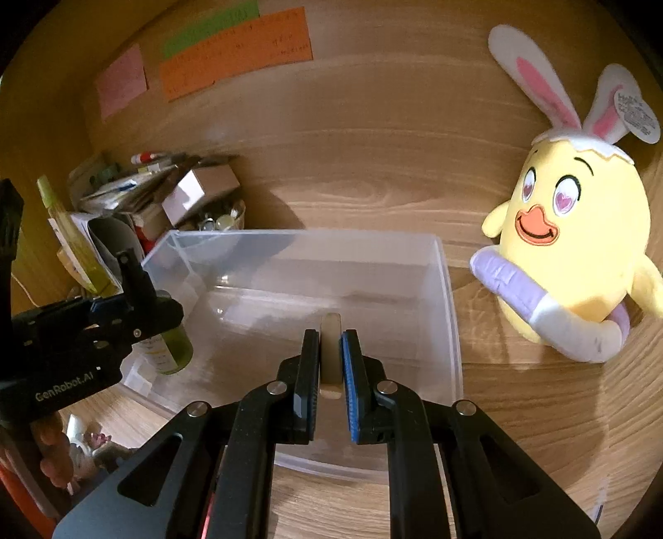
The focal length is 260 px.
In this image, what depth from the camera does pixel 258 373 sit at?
19.6 centimetres

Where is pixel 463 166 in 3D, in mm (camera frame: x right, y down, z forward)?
(140, -112, 219)

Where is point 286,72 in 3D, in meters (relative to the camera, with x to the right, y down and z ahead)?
(-0.041, -0.204, 0.197)

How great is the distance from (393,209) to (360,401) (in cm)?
24.7

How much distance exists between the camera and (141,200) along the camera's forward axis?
23.2 centimetres

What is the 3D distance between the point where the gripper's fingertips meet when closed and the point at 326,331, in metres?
0.01

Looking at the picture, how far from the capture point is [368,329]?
0.21 m

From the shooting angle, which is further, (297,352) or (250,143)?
(250,143)

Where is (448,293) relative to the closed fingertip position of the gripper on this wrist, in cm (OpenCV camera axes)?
(7.1, -2.6, 1.1)

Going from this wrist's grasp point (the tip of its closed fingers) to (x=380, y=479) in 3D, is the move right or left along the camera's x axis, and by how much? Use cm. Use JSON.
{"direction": "right", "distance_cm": 2.0}

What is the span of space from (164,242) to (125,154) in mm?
263

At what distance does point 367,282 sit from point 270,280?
3.70 inches

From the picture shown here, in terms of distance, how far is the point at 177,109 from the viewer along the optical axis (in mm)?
240

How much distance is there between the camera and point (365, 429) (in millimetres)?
60

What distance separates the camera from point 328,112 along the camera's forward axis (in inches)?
8.70

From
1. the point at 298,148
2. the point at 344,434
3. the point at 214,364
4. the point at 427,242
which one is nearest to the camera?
the point at 344,434

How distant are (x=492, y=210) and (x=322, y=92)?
222 mm

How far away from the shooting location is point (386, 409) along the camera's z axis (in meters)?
0.07

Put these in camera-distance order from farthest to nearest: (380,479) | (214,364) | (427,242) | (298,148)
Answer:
(298,148), (214,364), (427,242), (380,479)

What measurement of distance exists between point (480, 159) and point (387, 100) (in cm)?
11.1

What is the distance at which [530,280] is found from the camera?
128 mm

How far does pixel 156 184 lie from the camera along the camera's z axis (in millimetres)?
240

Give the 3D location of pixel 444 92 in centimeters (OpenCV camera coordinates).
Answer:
(10.9, -16.9, 17.5)

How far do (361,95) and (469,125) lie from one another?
109mm

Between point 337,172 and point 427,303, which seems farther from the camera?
point 337,172

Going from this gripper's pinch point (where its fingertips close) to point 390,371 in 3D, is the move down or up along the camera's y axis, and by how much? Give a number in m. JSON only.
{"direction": "down", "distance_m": 0.038}
